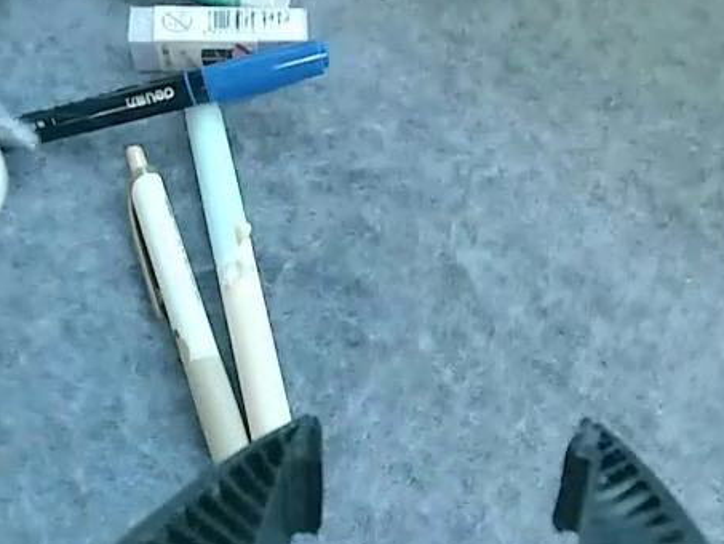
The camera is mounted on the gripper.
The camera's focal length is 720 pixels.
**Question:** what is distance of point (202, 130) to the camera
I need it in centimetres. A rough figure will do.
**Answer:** 24 centimetres or so.

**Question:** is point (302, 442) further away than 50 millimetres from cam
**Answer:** Yes.

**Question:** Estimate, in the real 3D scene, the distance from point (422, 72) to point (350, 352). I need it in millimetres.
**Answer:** Just about 111 millimetres.

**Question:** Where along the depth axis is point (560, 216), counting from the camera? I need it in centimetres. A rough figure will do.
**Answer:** I'd say 25 centimetres.

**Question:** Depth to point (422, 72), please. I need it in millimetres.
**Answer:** That's 266 millimetres.

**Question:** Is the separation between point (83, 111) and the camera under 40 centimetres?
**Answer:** Yes.

